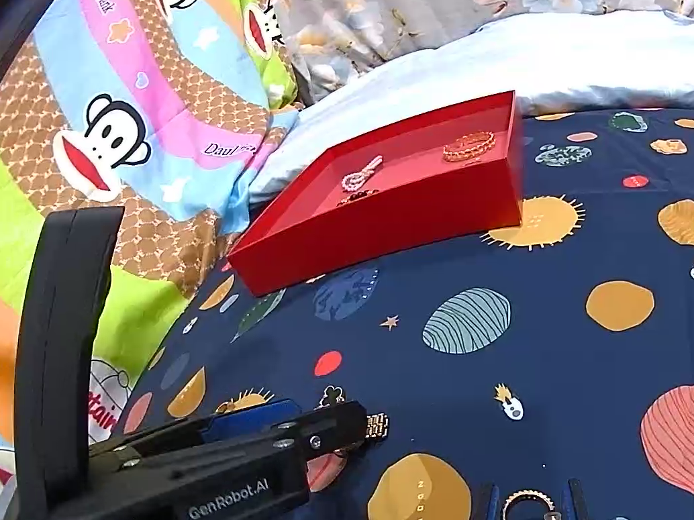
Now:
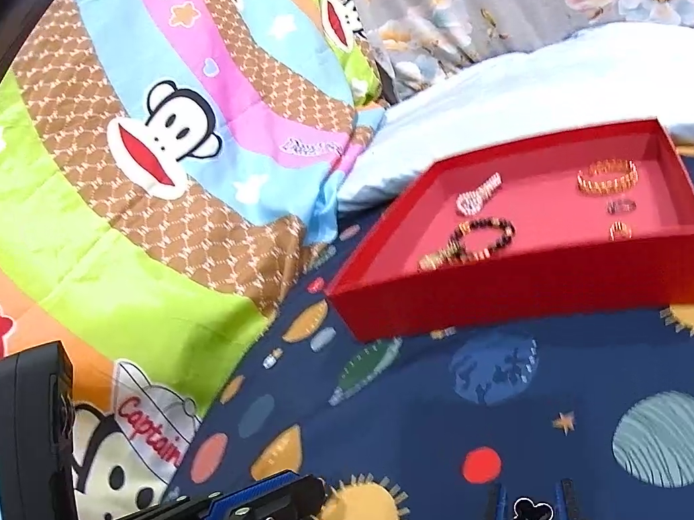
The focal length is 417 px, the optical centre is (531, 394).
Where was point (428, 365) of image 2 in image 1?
[300, 302]
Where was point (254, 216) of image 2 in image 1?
[178, 213]
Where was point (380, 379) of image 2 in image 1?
[265, 319]
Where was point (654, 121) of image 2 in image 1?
[511, 93]
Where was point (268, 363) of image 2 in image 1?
[186, 330]
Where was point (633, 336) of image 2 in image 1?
[453, 255]
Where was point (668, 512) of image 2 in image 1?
[458, 372]
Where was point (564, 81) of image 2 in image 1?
[458, 71]
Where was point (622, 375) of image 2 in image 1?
[439, 283]
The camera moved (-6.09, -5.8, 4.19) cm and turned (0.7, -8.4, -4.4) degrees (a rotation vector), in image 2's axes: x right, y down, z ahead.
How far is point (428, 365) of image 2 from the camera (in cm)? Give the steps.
In image 1: (300, 302)
Lens distortion: too large to triangulate
Depth by eye ≈ 24.8 cm
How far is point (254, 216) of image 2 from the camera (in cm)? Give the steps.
In image 1: (178, 213)
Lens distortion: too large to triangulate
Depth by eye ≈ 43.7 cm
